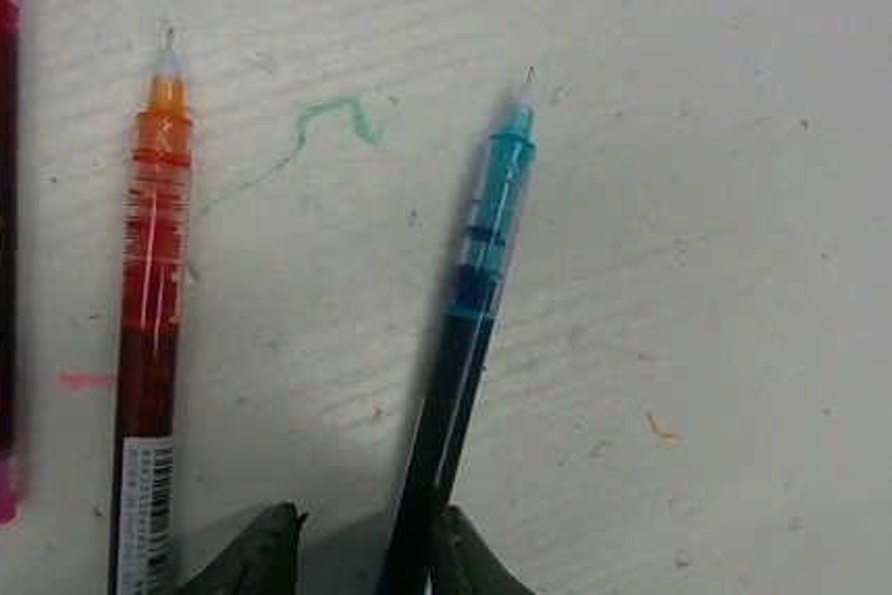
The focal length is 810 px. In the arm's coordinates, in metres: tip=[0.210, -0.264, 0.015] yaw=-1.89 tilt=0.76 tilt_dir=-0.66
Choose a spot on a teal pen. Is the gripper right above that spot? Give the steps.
Teal pen: pixel (458, 342)
Going straight down, the gripper lands at: (362, 510)
Offset right in the image: about 0.018 m
Offset up in the image: about 0.032 m
Image right, in the arm's axes = (cos(yaw), sin(yaw)) = (cos(-1.89), sin(-1.89)) = (-0.314, -0.949)
Image up, in the arm's axes = (-sin(yaw), cos(yaw)) = (0.949, -0.314)
Move = offset right * image right + offset up * image up = 0.018 * (-0.314, -0.949) + 0.032 * (0.949, -0.314) = (0.025, -0.027) m
New position = tip + move = (0.210, -0.264) + (0.025, -0.027) = (0.235, -0.291) m
Length of the move = sqrt(0.025^2 + (-0.027)^2) = 0.037 m
Lined up (within 0.02 m)? 0.037 >= 0.02, so no
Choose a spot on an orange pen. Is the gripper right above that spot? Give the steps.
Orange pen: pixel (152, 300)
Going straight down, the gripper lands at: (362, 510)
Offset right in the image: about -0.037 m
Offset up in the image: about 0.041 m
Image right, in the arm's axes = (cos(yaw), sin(yaw)) = (cos(-1.89), sin(-1.89)) = (-0.314, -0.949)
Image up, in the arm's axes = (-sin(yaw), cos(yaw)) = (0.949, -0.314)
Move = offset right * image right + offset up * image up = -0.037 * (-0.314, -0.949) + 0.041 * (0.949, -0.314) = (0.051, 0.022) m
New position = tip + move = (0.210, -0.264) + (0.051, 0.022) = (0.261, -0.242) m
Length of the move = sqrt(0.051^2 + 0.022^2) = 0.056 m
Lined up (within 0.02 m)? 0.056 >= 0.02, so no
